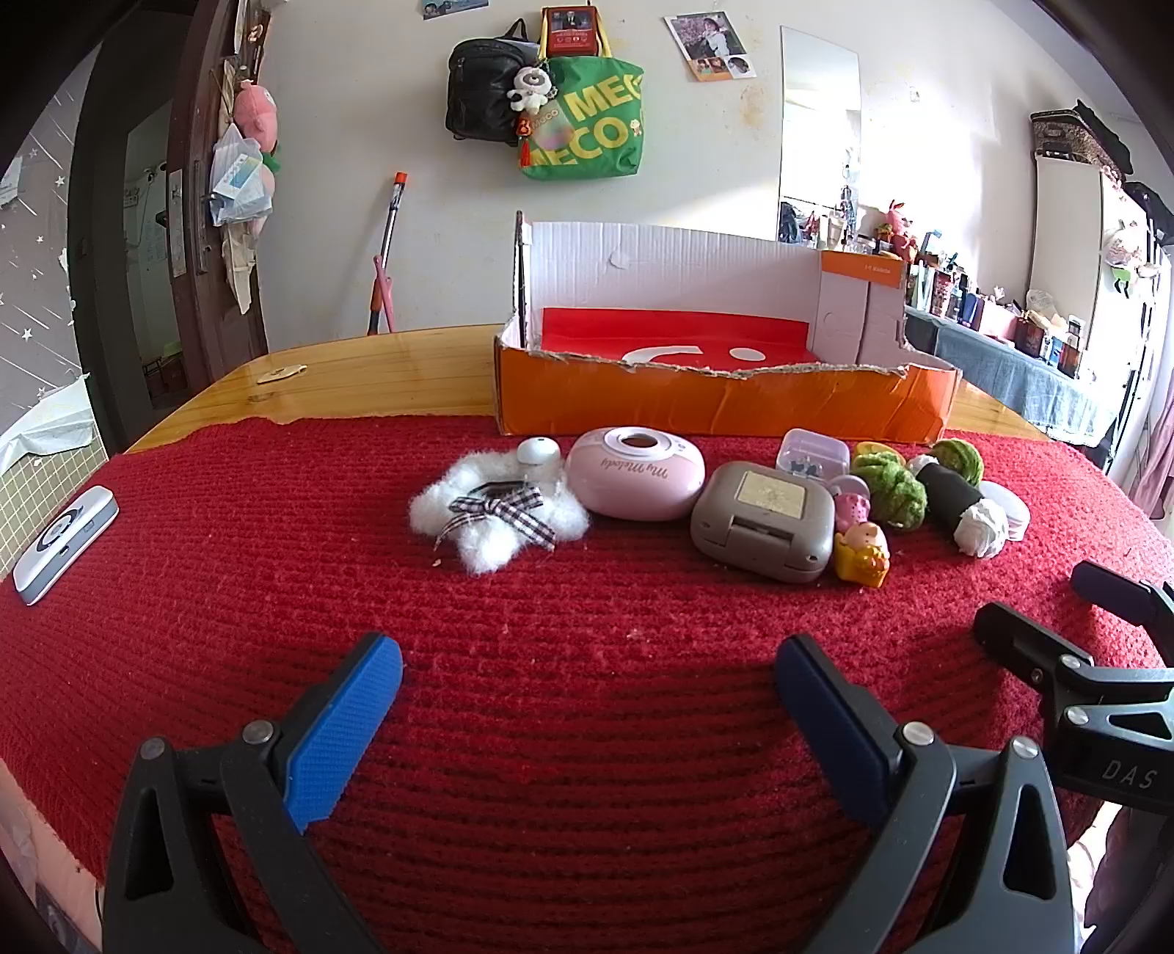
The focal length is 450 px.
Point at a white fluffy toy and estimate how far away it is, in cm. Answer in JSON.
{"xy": [486, 541], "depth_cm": 14.0}
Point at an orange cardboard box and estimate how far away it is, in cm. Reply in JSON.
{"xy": [878, 389], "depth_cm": 20.3}
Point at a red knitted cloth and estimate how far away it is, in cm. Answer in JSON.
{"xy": [588, 766], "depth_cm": 9.0}
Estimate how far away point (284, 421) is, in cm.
24.5
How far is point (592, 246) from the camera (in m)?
0.367
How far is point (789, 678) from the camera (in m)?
0.097
